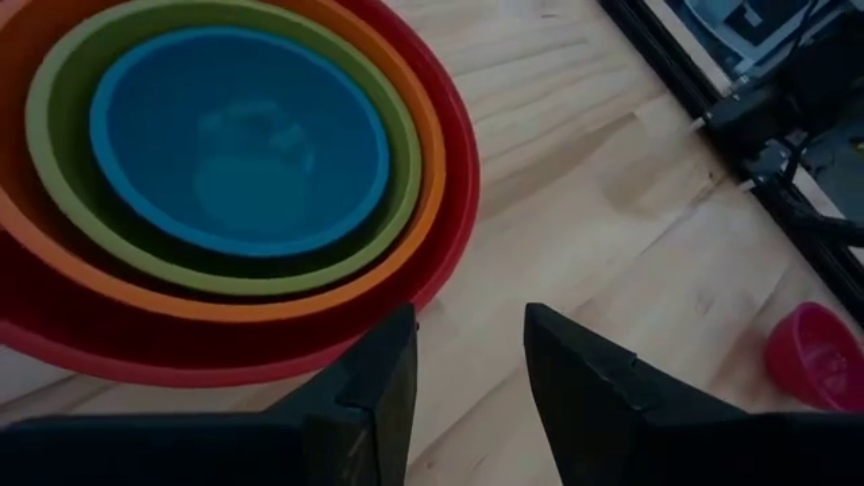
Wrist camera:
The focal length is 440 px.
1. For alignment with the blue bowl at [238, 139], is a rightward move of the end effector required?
no
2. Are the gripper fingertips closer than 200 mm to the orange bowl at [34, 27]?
no
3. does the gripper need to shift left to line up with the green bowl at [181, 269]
yes
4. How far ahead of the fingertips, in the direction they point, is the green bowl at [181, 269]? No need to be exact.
That'd be 77 mm.
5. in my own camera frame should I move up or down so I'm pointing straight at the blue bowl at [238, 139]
Needs to go up.
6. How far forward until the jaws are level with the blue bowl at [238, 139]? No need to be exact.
Looks like 195 mm.
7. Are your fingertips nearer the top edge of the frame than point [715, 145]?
No.
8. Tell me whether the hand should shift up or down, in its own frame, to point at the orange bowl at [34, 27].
It's up in the gripper's frame.
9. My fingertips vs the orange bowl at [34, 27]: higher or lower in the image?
In the image, the fingertips appear lower than the orange bowl at [34, 27].
